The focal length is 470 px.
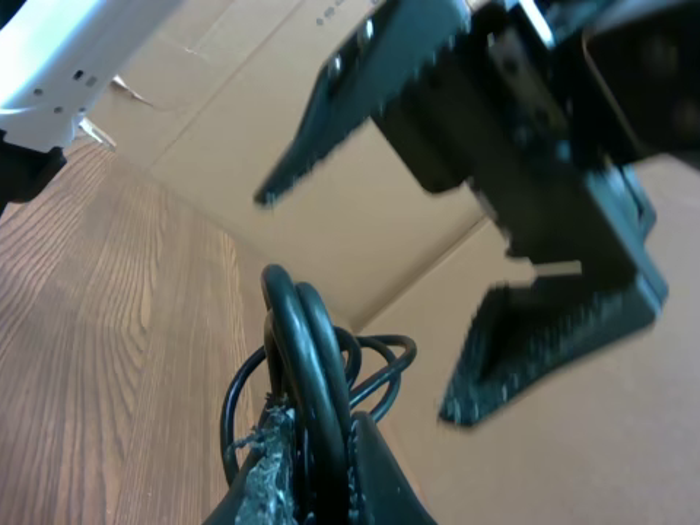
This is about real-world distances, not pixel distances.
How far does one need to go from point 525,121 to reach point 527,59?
2.3 centimetres

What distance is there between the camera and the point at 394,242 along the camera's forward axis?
113.2 centimetres

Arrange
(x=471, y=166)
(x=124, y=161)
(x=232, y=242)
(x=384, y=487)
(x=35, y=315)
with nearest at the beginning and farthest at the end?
(x=384, y=487), (x=471, y=166), (x=35, y=315), (x=124, y=161), (x=232, y=242)

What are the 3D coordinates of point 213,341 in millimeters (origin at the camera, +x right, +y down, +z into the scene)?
(-187, 108, 642)

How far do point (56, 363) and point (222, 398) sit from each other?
0.202 m

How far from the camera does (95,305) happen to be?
510mm

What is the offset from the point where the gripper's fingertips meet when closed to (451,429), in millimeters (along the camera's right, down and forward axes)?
(181, 259, 744)

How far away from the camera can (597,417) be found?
0.701m

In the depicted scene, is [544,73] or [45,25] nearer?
[544,73]

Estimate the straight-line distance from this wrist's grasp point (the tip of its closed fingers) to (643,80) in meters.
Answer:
0.122

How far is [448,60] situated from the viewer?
0.561 feet

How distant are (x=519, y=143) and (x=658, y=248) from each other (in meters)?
0.782

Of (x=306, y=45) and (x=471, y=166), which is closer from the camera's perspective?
(x=471, y=166)

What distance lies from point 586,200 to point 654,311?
45 mm

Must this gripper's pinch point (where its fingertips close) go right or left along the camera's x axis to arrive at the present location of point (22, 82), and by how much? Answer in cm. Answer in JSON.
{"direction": "left", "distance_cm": 20.5}

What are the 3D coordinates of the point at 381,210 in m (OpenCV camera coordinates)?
(0.070, -0.118, 1.079)

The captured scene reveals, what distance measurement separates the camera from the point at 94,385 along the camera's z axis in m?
0.429

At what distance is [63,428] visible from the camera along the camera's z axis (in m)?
0.373

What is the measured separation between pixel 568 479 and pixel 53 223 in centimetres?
76.1

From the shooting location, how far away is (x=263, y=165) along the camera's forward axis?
955 mm

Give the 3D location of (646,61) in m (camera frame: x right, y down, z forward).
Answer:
(0.077, -0.052, 0.124)

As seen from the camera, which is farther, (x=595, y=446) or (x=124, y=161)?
(x=124, y=161)

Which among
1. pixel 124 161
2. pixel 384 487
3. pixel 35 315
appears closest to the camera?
pixel 384 487

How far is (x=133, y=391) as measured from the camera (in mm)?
462

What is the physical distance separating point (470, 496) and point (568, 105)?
730mm

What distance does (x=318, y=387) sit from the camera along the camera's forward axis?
7.6cm

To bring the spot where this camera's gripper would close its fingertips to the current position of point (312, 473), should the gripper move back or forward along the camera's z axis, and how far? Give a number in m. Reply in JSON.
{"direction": "back", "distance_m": 0.022}
